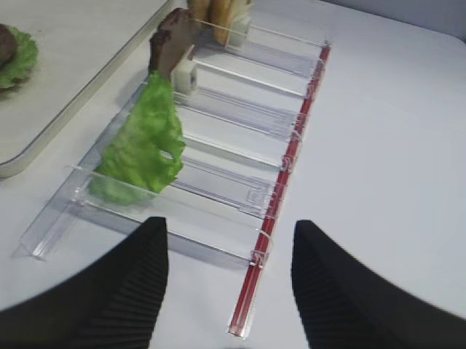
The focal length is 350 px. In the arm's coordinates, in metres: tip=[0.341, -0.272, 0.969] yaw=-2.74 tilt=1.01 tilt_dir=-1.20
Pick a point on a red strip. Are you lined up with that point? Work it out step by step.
Red strip: at (280, 197)
Going straight down, the gripper lands at: (221, 337)
Gap right in the picture ≈ 0.055 m
Gap up in the picture ≈ 0.122 m
Picture right, in the arm's axes = (cos(yaw), sin(yaw)) = (cos(-2.74), sin(-2.74)) = (-0.920, -0.391)
Picture up, in the arm's axes = (-sin(yaw), cos(yaw)) = (0.391, -0.920)
Move = gap right × picture right + gap up × picture up = 0.055 × (-0.920, -0.391) + 0.122 × (0.391, -0.920) = (-0.003, -0.134) m
Goal = tip + move = (0.341, -0.272) + (-0.003, -0.134) = (0.338, -0.406) m
Length of the move = √((-0.003)² + (-0.134)²) = 0.134 m
Lined up (within 0.02 m)? 0.134 ≥ 0.02, so no
